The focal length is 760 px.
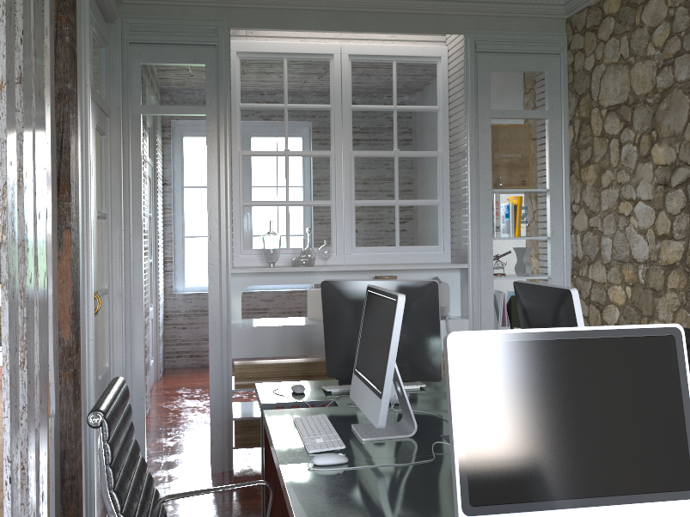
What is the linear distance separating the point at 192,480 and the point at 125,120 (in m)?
2.13

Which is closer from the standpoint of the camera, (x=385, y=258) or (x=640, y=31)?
(x=640, y=31)

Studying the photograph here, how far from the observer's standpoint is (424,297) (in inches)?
119

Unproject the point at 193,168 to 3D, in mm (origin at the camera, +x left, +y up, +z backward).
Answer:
(1667, 991, -8340)

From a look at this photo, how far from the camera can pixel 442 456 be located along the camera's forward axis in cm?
230

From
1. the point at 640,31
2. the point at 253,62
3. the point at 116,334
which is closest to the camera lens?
the point at 640,31

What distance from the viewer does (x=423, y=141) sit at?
5.12 m

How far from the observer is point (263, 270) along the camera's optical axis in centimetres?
460

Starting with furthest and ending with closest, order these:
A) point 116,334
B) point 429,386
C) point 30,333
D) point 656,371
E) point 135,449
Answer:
point 116,334
point 429,386
point 30,333
point 135,449
point 656,371

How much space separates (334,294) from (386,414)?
2.81 ft

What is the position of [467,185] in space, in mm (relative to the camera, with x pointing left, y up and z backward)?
(-776, 460, -4803)

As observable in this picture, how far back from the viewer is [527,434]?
142cm

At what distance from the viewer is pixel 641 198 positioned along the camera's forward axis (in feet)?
13.5

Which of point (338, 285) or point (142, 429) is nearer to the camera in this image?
point (338, 285)

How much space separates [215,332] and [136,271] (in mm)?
589

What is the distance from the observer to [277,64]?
493 centimetres

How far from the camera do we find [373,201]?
5048mm

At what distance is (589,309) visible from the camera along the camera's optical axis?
4.70 meters

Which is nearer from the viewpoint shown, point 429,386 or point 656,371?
point 656,371

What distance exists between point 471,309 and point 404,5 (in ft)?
6.36

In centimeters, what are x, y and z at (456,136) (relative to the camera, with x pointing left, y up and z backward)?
(-73, 80, -497)

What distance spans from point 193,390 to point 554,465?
19.4 ft

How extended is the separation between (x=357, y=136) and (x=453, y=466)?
151 inches
